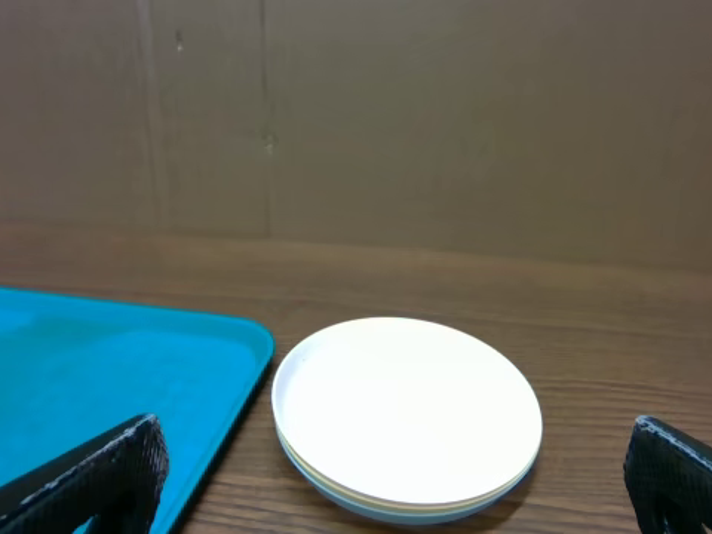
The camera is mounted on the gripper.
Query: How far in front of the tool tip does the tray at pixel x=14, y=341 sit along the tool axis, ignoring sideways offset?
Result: 26.3 cm
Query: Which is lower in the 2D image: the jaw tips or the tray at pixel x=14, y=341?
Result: the jaw tips
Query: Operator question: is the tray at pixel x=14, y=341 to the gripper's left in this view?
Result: yes
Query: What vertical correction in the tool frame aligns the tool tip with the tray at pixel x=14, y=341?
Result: down: 15.4 cm
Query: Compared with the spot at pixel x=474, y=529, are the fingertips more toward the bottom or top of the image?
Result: top
